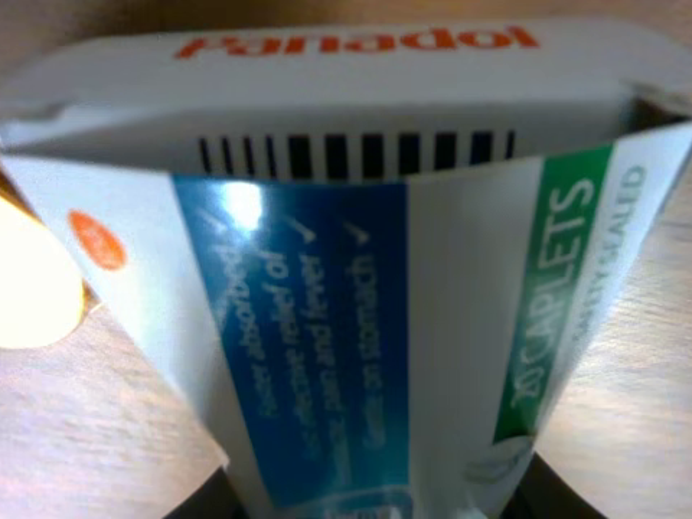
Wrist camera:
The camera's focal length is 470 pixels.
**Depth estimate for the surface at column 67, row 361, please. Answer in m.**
It's 0.171 m away.

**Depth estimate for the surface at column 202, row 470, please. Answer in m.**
It's 0.206 m away.

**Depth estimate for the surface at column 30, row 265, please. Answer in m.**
It's 0.077 m away.

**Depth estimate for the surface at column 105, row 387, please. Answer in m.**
It's 0.178 m away.

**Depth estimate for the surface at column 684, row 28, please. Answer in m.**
It's 0.092 m away.

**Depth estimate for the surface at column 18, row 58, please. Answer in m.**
It's 0.112 m away.

